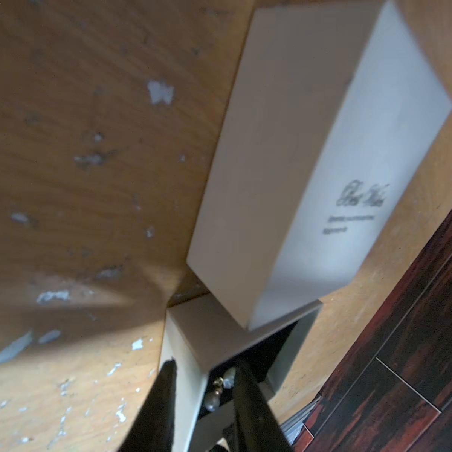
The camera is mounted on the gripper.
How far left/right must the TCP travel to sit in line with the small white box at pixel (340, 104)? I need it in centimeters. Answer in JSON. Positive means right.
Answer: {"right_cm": 3.1}
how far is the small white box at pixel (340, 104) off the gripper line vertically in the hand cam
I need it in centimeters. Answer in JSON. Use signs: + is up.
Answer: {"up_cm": 8.5}
